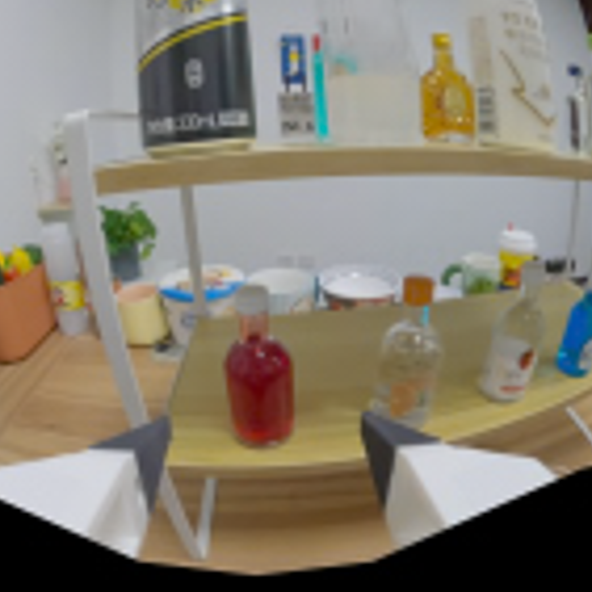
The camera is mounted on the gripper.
**Depth to the point at 535,442, please. Use centimeters.**
Close to 35.4 centimetres.

**What's the depth of the wooden two-level shelf located at 417,165 in this frame (centimeters)?**
13.5 centimetres or so.

**Camera distance of the red cap located at 417,291 (centimeters)?**
I'd say 19.0 centimetres.

**How far from the camera would you say the small red bottle located at 258,388 is (centimeters)?**
Close to 19.1 centimetres.

**How far does the camera sit from the tall white bottle located at 505,31 (centimeters)?**
Close to 12.8 centimetres.

**what's the real distance the small red bottle located at 258,388 to the small amber bottle located at 447,94
Use centimeters.**
It comes to 25.3 centimetres.

